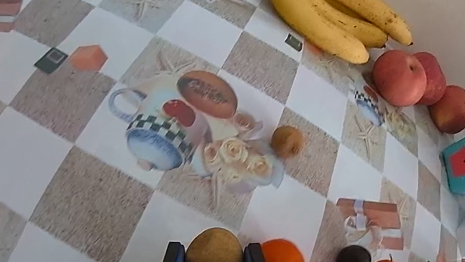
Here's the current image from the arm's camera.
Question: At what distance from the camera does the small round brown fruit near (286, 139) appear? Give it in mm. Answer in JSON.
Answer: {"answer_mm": 220}

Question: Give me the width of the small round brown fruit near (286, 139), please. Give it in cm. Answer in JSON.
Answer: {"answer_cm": 3}

